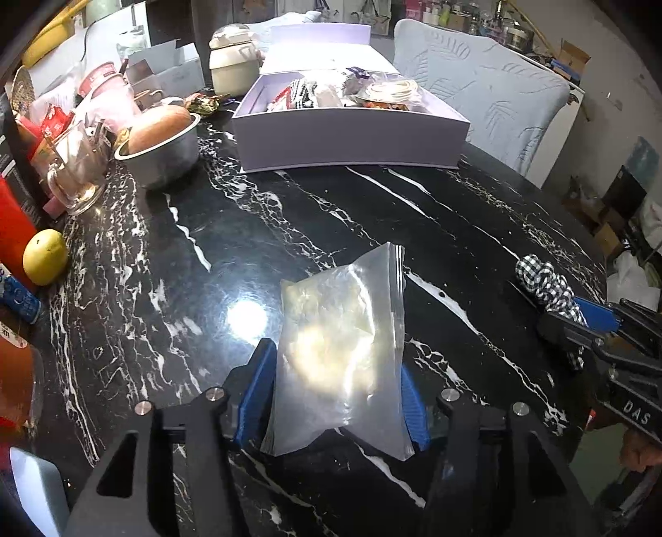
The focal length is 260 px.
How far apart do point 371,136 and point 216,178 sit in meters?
0.149

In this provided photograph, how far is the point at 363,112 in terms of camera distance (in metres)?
0.176

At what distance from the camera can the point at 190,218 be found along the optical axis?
18.1 centimetres

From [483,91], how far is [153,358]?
2.262ft

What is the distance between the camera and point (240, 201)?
190 millimetres

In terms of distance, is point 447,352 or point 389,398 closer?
point 389,398

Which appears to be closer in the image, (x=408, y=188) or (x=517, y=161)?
(x=408, y=188)

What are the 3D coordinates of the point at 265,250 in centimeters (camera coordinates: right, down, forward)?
(-4.2, -1.9, 16.2)

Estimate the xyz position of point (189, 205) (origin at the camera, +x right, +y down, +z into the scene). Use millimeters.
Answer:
(-122, -64, 190)

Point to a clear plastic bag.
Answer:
[339, 355]

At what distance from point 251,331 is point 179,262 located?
0.259 ft

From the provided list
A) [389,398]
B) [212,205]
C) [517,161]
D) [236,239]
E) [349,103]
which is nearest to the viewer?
[389,398]

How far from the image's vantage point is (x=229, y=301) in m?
0.141

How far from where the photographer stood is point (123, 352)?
0.384ft

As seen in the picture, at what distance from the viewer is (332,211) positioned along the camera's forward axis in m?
0.183

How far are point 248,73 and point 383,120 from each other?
1.171 ft

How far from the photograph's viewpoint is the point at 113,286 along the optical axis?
14.3cm

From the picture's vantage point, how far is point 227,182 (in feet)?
0.677
